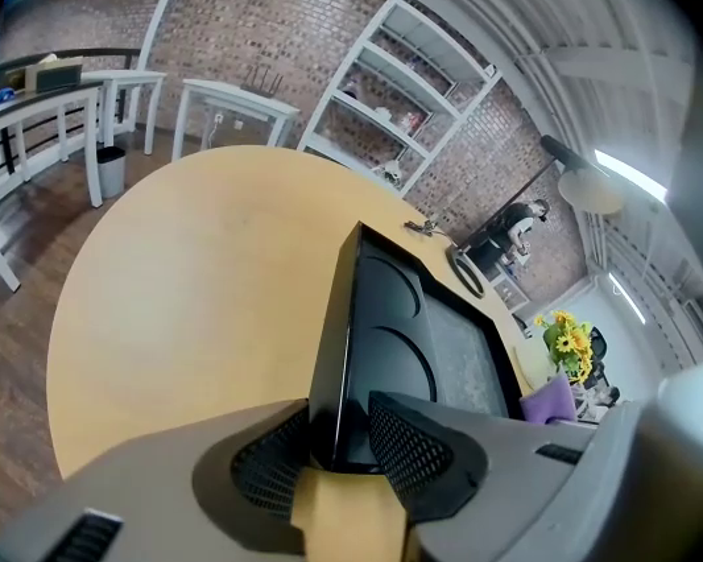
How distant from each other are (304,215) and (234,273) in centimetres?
14.6

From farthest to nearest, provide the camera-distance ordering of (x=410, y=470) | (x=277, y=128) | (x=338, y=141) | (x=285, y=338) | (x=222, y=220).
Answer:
(x=338, y=141)
(x=277, y=128)
(x=222, y=220)
(x=285, y=338)
(x=410, y=470)

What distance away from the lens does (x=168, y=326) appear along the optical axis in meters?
0.098

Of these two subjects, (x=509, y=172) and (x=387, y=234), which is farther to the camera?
(x=509, y=172)

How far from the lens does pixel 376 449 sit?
0.088 m

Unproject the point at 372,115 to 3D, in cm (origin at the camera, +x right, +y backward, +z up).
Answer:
(16.8, -126.6, 124.1)

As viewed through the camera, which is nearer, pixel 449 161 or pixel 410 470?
pixel 410 470

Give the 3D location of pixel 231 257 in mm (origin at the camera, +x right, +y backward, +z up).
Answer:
(-106, -159, 22)

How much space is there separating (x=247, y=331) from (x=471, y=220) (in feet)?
10.287

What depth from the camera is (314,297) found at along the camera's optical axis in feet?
0.588

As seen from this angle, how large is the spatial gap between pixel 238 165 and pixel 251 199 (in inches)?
4.53

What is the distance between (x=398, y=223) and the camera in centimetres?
48.3

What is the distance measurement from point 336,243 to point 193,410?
0.757 feet

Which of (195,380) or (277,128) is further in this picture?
(277,128)

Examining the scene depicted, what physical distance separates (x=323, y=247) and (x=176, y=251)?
155 millimetres

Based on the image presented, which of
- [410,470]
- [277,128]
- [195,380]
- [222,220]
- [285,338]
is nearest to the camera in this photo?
[410,470]

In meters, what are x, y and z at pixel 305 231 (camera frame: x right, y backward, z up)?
(-0.057, -0.242, 0.062)

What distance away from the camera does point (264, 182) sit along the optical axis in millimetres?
279

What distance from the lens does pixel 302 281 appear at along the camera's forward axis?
18.4 cm

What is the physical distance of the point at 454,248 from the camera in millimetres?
604

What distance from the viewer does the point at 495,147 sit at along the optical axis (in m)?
1.874

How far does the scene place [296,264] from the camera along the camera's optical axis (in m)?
0.195

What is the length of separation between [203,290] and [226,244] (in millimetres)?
57
